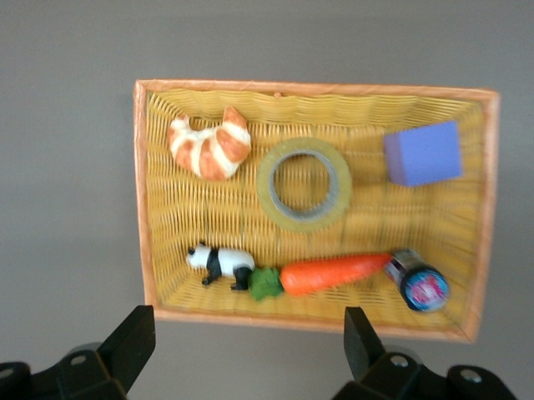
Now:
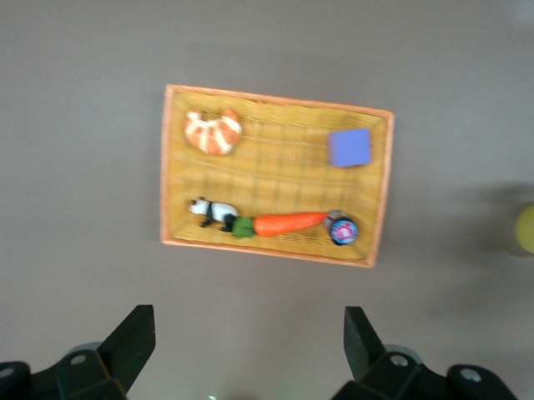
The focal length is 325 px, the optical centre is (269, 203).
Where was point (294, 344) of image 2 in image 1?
out of view
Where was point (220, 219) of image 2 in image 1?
[231, 274]
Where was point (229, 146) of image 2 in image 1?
[233, 165]
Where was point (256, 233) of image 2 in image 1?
[285, 291]
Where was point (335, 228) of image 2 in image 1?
[410, 285]
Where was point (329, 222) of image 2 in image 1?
[396, 271]
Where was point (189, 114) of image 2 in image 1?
[172, 122]
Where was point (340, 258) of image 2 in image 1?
[417, 326]
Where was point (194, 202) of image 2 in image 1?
[191, 250]
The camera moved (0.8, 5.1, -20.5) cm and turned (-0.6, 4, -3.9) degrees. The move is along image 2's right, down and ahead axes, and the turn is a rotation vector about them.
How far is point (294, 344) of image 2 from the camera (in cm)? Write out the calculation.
Same point in image 1: out of view, so can't triangulate
Estimated depth ~ 69.1 cm
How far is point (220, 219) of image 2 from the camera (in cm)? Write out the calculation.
Same point in image 1: (231, 274)
Lens distortion: small
Without the rotation = (231, 274) rotated by (0.6, -4, 3.9) degrees = (203, 268)
Disparity in y = 268 - 219 = 49 px
Pixels from centre = 268 - 203 = 65 px
Depth = (focal length * move down - pixels from centre * move ahead) / disparity = (325 * 5.1 - 65 * (-20.5)) / 49 = (1657.5 - (-1332.5)) / 49 = 2990 / 49 = 61.0 cm
